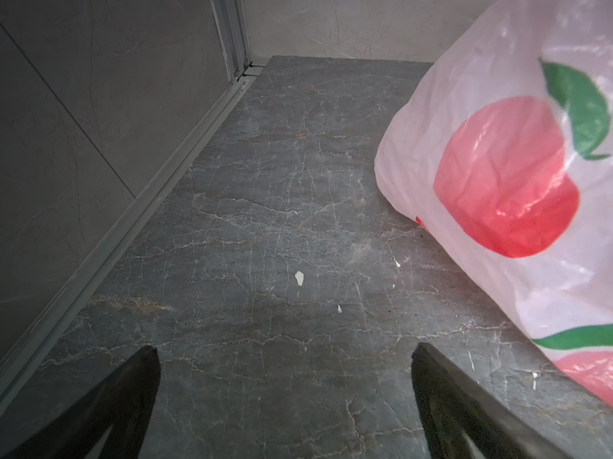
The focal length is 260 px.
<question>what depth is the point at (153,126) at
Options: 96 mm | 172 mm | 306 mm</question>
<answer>306 mm</answer>
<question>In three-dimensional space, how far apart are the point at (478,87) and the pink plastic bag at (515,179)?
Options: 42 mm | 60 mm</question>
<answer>42 mm</answer>
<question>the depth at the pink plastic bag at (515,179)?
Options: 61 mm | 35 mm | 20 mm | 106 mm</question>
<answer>106 mm</answer>
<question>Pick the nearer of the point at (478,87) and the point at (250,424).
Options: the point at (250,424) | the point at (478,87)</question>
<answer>the point at (478,87)</answer>
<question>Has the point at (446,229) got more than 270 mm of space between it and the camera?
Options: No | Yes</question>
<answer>No</answer>
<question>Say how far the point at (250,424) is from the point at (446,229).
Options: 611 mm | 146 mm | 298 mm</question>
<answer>146 mm</answer>
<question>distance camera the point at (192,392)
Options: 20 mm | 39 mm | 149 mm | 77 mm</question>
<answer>149 mm</answer>
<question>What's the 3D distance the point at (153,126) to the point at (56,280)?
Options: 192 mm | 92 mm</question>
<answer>192 mm</answer>
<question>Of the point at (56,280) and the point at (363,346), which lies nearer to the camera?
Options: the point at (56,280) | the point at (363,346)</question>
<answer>the point at (363,346)</answer>
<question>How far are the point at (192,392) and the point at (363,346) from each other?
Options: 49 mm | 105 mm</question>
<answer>105 mm</answer>
